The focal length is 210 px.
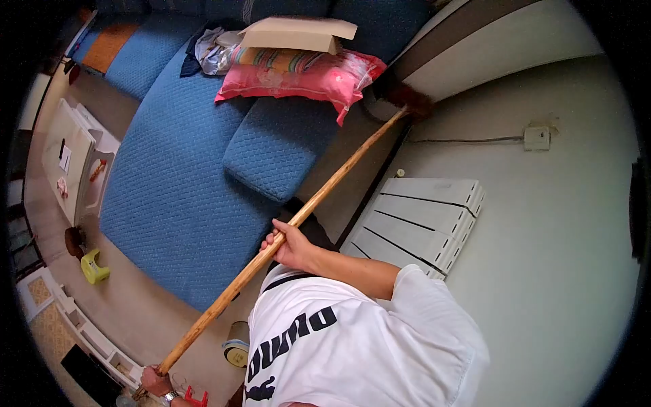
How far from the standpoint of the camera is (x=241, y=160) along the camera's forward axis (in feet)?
2.611

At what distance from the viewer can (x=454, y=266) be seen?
0.497m

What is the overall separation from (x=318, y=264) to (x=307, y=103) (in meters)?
0.704

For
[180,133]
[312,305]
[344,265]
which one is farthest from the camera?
[180,133]

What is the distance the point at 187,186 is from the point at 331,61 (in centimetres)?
82.8

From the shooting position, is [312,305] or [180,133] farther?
[180,133]

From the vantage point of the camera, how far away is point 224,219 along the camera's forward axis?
0.867 meters

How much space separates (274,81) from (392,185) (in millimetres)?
675

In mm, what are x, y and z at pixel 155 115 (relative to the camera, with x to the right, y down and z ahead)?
(-904, -504, 724)

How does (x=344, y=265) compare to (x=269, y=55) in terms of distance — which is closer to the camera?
(x=344, y=265)

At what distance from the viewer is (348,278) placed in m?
0.417

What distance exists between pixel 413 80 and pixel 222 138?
0.931 m

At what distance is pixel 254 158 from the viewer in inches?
31.24

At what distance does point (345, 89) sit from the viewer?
616 millimetres

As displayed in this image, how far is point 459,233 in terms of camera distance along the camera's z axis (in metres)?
0.484

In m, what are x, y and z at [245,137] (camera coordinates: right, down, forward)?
(-0.342, -0.309, 0.788)

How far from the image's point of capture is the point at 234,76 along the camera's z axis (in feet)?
2.320

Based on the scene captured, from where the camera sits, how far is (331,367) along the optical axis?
186 millimetres

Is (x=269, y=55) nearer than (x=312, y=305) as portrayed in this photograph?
No

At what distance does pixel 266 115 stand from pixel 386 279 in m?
0.762

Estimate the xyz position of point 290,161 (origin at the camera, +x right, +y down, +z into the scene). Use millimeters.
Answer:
(-147, -201, 816)

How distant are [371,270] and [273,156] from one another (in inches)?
23.90

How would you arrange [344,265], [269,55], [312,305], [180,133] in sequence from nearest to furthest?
[312,305]
[344,265]
[269,55]
[180,133]
